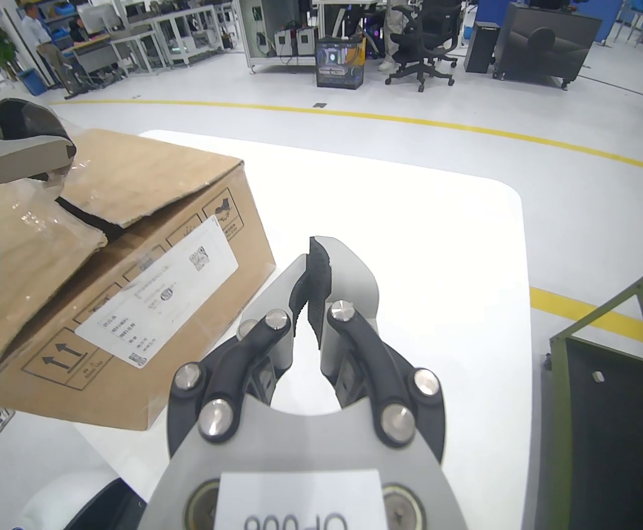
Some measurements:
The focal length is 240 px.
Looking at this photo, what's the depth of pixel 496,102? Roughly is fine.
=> Approx. 7 ft.
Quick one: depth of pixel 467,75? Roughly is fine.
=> Approx. 9 ft.
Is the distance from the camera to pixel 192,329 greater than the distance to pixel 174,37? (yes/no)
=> No.
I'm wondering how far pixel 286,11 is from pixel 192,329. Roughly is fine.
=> Approx. 14 ft.
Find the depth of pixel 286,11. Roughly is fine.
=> Approx. 9 ft.
